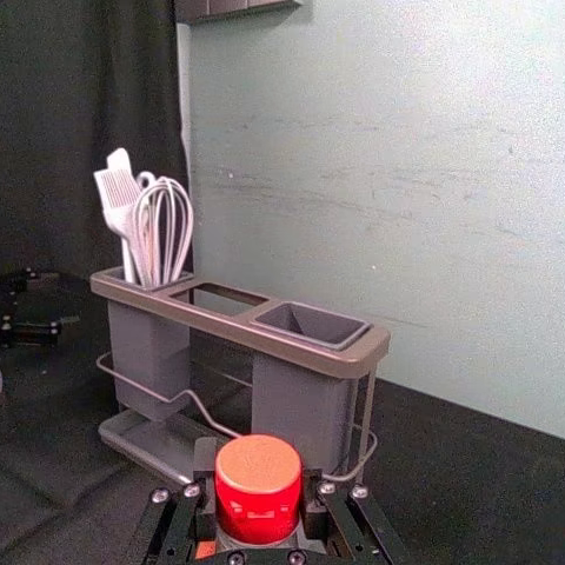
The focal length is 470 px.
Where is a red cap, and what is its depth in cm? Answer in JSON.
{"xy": [259, 467], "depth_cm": 13.8}
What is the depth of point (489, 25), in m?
0.629
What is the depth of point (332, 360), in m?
0.254
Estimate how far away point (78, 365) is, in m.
0.569
